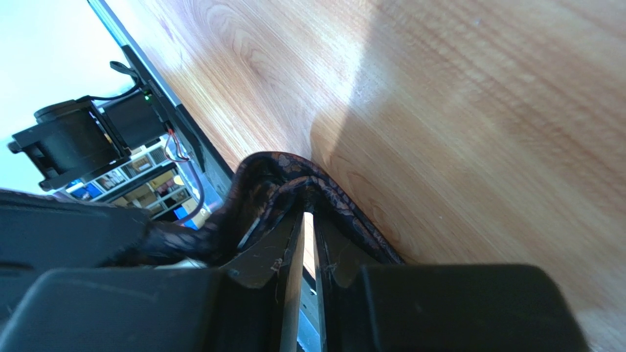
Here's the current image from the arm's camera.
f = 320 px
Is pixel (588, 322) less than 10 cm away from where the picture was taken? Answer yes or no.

yes

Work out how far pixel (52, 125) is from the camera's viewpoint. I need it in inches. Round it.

13 in

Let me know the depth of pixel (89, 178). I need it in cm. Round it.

36 cm

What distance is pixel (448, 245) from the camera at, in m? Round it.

0.09 m

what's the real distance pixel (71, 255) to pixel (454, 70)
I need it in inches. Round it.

5 in

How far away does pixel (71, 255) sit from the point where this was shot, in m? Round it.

0.10 m

